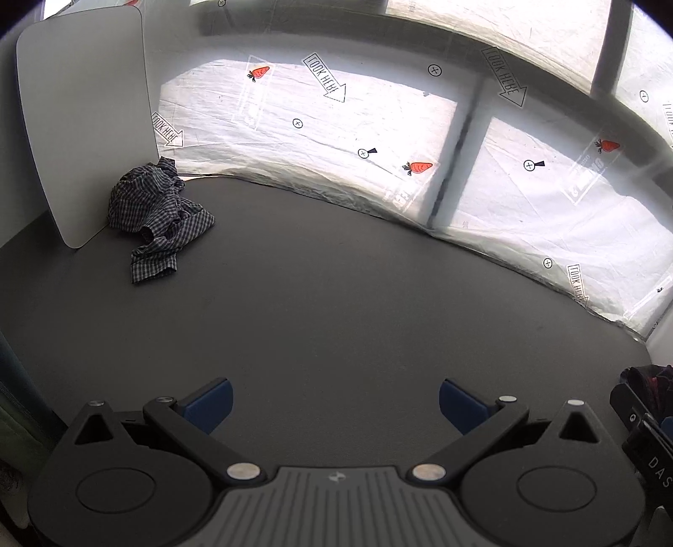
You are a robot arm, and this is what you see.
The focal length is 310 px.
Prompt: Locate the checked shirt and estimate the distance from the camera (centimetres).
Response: x=158, y=219, 55.8 cm

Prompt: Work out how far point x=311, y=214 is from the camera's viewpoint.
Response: 75.5 cm

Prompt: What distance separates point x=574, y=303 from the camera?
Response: 71.1 cm

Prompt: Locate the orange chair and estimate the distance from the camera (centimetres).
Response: I can't answer that: there isn't an orange chair in the photo.

